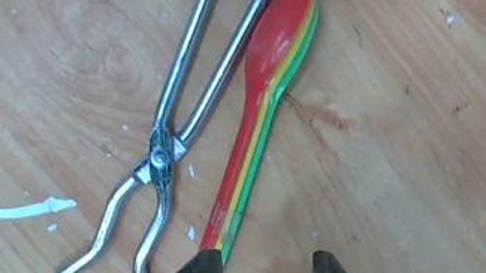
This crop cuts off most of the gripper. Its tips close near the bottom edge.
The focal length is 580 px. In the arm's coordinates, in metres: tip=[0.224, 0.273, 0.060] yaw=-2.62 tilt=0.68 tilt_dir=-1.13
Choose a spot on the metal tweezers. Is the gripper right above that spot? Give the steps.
Metal tweezers: at (160, 155)
Going straight down, the gripper lands at: (261, 223)
Offset right in the picture ≈ -0.032 m
Offset up in the picture ≈ 0.023 m
Picture right, in the arm's axes = (cos(yaw), sin(yaw)) = (cos(-2.62), sin(-2.62)) = (-0.867, -0.498)
Picture up, in the arm's axes = (-sin(yaw), cos(yaw)) = (0.498, -0.867)
Move = offset right * picture right + offset up * picture up = -0.032 * (-0.867, -0.498) + 0.023 * (0.498, -0.867) = (0.039, -0.004) m
Target = tip + move = (0.224, 0.273) + (0.039, -0.004) = (0.263, 0.269) m
Length of the move = sqrt(0.039^2 + (-0.004)^2) = 0.039 m
Lined up (within 0.02 m)? 0.039 >= 0.02, so no
